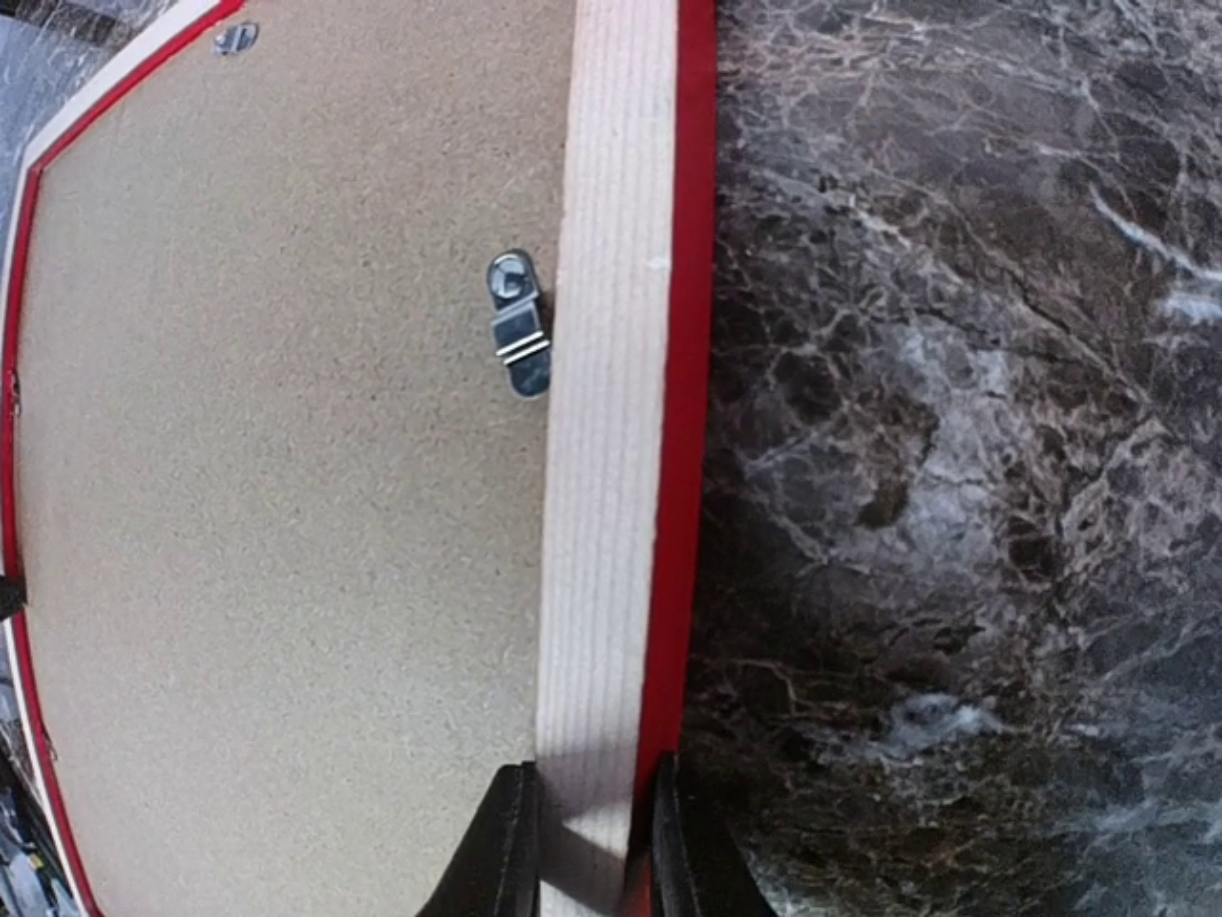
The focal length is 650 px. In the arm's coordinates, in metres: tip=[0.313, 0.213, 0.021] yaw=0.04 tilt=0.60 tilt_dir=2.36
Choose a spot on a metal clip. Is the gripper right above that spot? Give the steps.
Metal clip: at (520, 335)
Going straight down, the gripper lands at: (596, 791)
Gap right in the picture ≈ -0.011 m
Gap up in the picture ≈ 0.071 m
Picture right, in the arm's axes = (cos(yaw), sin(yaw)) = (cos(0.04), sin(0.04)) = (0.999, 0.040)
Picture up, in the arm's axes = (-sin(yaw), cos(yaw)) = (-0.040, 0.999)
Move = gap right × picture right + gap up × picture up = -0.011 × (0.999, 0.040) + 0.071 × (-0.040, 0.999) = (-0.014, 0.070) m
New position = tip + move = (0.313, 0.213) + (-0.014, 0.070) = (0.299, 0.283) m
Distance to move = √((-0.014)² + 0.070²) = 0.071 m
Lined up (within 0.02 m)? 0.071 ≥ 0.02, so no
